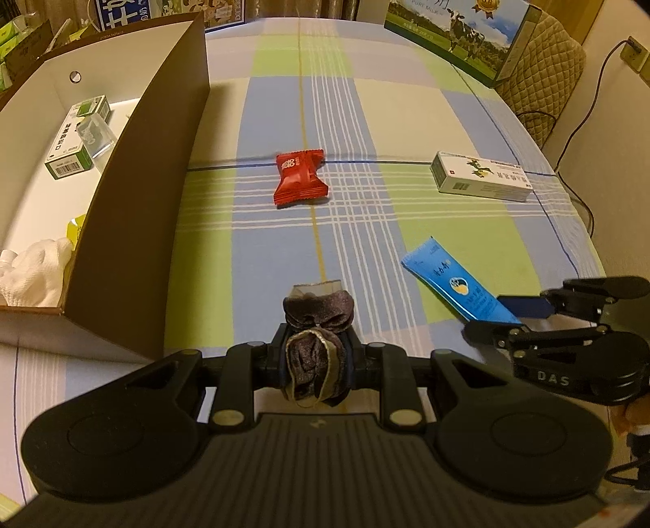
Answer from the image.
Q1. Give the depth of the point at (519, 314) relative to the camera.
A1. 21.1 centimetres

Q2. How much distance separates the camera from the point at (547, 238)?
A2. 28.3 centimetres

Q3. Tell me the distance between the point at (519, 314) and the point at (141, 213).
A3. 29.1 centimetres

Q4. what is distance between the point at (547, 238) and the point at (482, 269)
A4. 12.8 centimetres

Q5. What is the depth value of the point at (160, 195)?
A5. 19.7 centimetres

